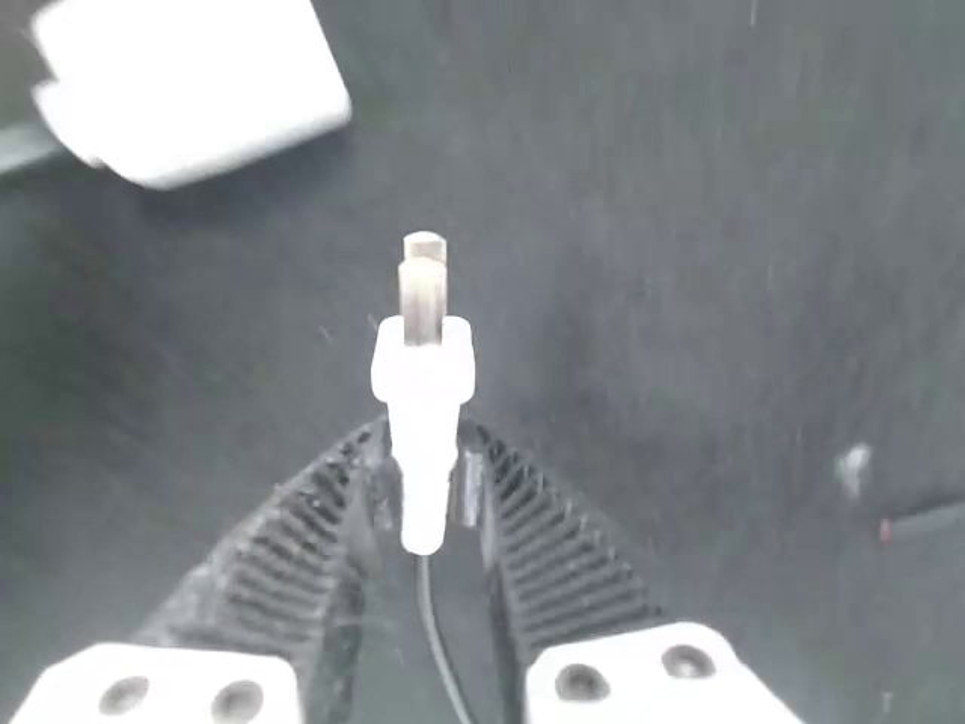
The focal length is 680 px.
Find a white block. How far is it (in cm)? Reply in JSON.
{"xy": [187, 83], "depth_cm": 12.9}
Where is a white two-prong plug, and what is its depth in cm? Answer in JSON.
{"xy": [422, 371], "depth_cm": 11.1}
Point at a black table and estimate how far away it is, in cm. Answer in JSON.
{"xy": [722, 225], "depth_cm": 16.2}
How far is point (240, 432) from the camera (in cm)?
15.8
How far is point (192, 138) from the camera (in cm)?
13.5
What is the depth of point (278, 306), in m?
0.155
